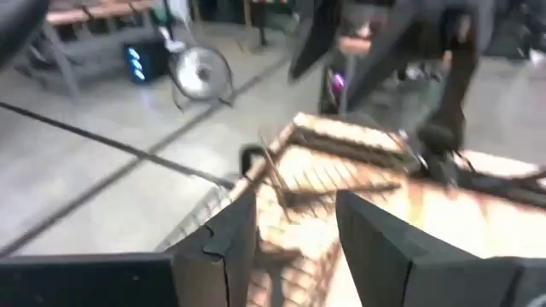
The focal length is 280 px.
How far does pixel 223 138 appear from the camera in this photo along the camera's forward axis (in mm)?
2420

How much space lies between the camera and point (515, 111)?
2.918m

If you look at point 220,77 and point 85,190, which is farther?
point 220,77

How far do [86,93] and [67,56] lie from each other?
1.654ft

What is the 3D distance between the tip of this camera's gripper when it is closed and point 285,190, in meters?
0.532

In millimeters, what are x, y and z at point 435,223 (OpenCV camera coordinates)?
(334, 141, 570)

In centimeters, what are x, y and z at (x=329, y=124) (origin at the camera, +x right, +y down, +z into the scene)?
(17.6, -10.0, 88.3)

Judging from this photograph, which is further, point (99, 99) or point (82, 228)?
point (99, 99)

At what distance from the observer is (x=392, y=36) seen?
196mm

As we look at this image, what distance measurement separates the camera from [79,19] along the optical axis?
8.833 ft

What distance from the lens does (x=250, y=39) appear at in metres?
4.961

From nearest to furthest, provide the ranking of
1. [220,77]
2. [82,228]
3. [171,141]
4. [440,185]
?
[440,185] → [82,228] → [171,141] → [220,77]

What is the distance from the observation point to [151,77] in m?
3.375

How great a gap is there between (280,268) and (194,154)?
187.0 centimetres

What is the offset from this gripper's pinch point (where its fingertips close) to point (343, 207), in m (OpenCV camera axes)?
(0.014, -0.001, -0.014)

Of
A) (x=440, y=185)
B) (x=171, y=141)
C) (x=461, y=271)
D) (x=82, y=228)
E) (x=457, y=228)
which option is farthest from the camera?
(x=171, y=141)

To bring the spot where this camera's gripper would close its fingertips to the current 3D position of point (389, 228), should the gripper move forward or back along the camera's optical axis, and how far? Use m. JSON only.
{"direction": "back", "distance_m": 0.036}

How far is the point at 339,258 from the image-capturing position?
0.500 metres

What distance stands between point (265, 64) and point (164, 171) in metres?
2.549

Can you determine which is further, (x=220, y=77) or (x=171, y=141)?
(x=220, y=77)

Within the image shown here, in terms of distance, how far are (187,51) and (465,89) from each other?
2595 millimetres

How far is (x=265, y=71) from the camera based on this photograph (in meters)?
3.791

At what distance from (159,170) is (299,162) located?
1.603 meters

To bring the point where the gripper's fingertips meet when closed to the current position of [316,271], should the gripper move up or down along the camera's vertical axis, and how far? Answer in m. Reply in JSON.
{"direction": "down", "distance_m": 0.181}

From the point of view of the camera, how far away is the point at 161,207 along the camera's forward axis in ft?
5.712

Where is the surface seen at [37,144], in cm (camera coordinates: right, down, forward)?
(-197.9, -9.8, 227.9)

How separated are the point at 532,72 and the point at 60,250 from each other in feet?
18.833
